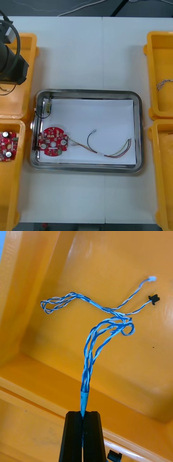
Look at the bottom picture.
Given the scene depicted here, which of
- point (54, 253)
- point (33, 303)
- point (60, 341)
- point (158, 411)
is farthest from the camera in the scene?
point (158, 411)

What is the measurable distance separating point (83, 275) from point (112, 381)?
17.2cm

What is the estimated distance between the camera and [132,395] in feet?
0.819

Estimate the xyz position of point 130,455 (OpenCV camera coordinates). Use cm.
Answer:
(7.1, 16.6, 21.3)

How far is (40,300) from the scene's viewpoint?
21.1 centimetres

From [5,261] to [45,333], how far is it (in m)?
0.114

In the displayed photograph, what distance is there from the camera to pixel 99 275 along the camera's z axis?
0.188m

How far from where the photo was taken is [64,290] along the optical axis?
0.660 ft

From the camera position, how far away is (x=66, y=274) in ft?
0.634

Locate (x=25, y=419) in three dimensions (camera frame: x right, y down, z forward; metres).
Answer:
(-0.127, 0.161, 0.310)

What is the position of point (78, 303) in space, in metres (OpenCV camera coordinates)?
(-0.008, -0.061, 0.205)

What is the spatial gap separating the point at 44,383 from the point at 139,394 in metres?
0.162

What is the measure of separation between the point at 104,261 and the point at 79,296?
55 mm

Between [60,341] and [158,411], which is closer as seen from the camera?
[60,341]

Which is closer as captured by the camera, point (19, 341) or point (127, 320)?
point (127, 320)

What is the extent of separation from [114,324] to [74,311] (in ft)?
0.204

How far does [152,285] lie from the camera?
7.22 inches

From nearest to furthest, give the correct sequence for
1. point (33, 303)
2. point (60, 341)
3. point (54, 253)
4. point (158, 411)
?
point (54, 253) → point (33, 303) → point (60, 341) → point (158, 411)

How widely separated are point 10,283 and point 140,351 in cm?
19.1

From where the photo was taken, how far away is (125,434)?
0.208 meters

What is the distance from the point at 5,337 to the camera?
0.186 meters

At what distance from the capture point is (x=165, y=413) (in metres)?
0.255

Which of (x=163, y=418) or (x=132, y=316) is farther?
(x=163, y=418)
